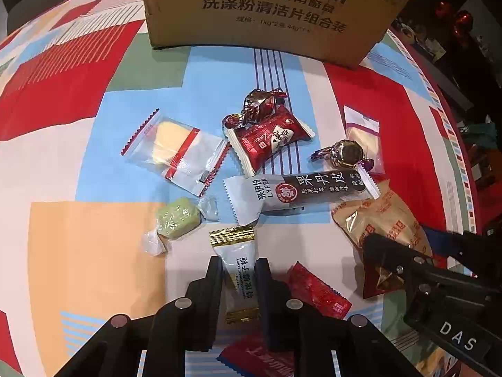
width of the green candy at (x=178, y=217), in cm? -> Somewhere near 2.7 cm.
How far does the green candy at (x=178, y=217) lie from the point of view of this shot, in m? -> Depth: 0.121 m.
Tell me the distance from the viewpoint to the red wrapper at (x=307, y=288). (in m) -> That's 0.115 m.
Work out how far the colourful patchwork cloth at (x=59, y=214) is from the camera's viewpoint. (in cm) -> 11.7 cm or so.
